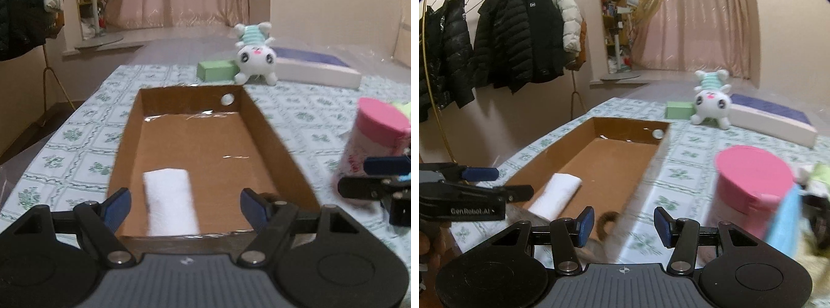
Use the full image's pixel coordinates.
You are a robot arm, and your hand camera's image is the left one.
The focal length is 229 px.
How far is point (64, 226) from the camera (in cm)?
8.2
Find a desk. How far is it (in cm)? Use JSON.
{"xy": [86, 138], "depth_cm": 41.5}
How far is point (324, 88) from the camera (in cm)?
61.6
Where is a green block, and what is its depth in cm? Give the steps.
Position in the image: (217, 69)
Edge pixels: (196, 72), (238, 69)
Apparent span = √((238 - 196)² + (72 - 69)²) = 42 px
Real span ≈ 13.0 cm
Distance from the camera = focal length · real span / apparent span = 229 · 13.0 / 42 = 70.9 cm
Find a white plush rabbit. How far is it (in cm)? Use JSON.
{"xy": [255, 57], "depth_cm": 59.5}
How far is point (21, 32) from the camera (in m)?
0.61
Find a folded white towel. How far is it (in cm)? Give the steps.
Position in the image: (170, 201)
Edge pixels: (146, 205), (193, 200)
Apparent span = √((193 - 146)² + (205 - 200)²) = 47 px
Real span ≈ 5.6 cm
Distance from the camera = focal length · real span / apparent span = 229 · 5.6 / 47 = 27.3 cm
